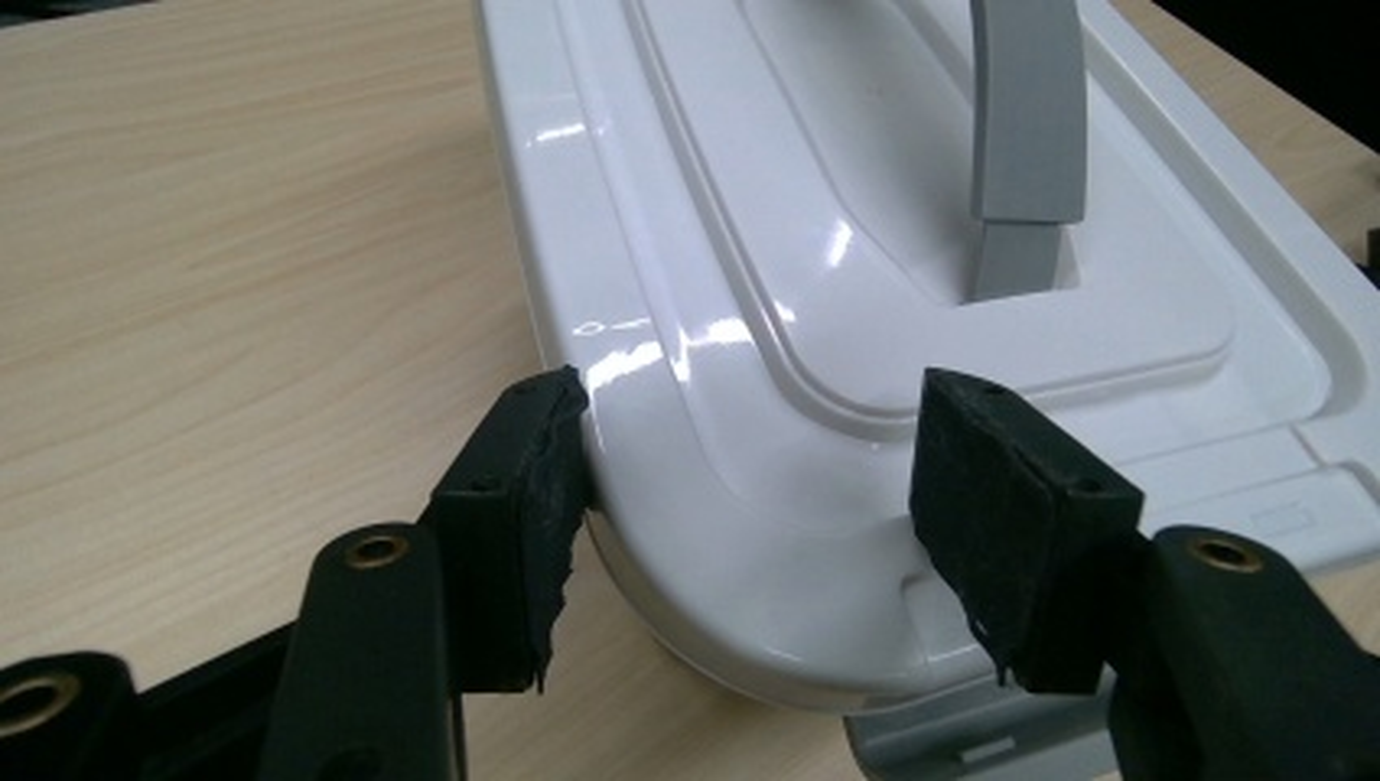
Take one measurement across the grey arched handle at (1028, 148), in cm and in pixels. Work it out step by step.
Real size ~ 2.7 cm
Endpoints: (976, 149), (1087, 148)
Size in pixels = sqrt((1087 - 976)**2 + (149 - 148)**2) = 111 px
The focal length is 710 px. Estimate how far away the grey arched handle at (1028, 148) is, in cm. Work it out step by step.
Depth = focal length * real size / size in pixels = 710 * 2.7 / 111 = 17.3 cm
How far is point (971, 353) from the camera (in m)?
0.154
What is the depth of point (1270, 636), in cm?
5.7
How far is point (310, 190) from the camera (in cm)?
29.8
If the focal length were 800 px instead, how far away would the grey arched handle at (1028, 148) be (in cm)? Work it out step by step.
Depth = focal length * real size / size in pixels = 800 * 2.7 / 111 = 19.5 cm
